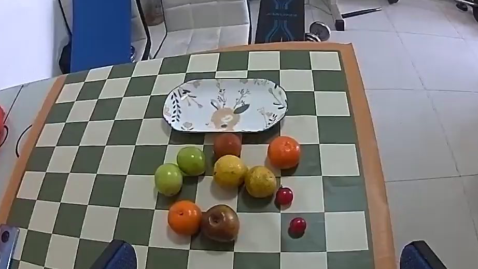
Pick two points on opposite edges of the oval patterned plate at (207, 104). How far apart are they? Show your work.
Physical span ≈ 27.1 cm
Edges: (164, 105), (286, 105)
Span in the image = 286 - 164 = 122 px
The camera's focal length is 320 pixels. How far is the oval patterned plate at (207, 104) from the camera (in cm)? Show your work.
Distance from the camera = focal length × physical span / span in the image = 320 × 27.1 / 122 = 71.1 cm
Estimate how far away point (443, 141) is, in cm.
146.4
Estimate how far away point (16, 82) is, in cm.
93.3
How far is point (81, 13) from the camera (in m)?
1.118
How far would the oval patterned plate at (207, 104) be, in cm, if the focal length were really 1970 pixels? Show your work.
Distance from the camera = focal length × physical span / span in the image = 1970 × 27.1 / 122 = 437.6 cm
